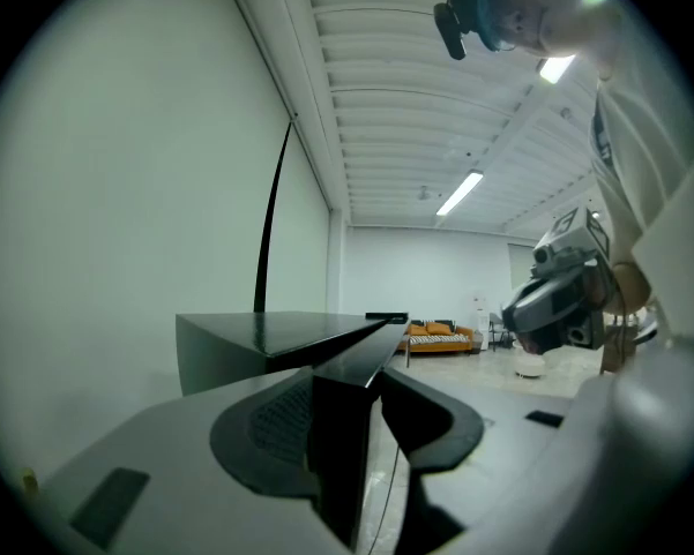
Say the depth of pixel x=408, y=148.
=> about 1.86 metres
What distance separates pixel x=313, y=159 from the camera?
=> about 1.76 metres
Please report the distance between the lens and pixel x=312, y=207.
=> about 1.98 metres
